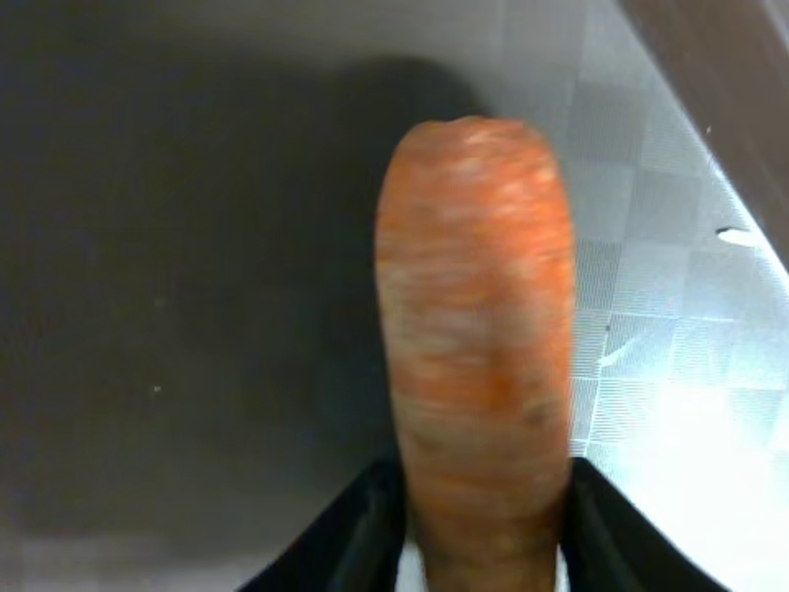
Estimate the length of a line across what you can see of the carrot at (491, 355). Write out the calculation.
Physical span ≈ 2.6 cm
Endpoints: (387, 355), (567, 355)
Span in the image = 567 - 387 = 180 px
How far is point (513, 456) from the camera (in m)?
0.07
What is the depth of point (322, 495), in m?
0.10
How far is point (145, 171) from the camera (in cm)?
8.1
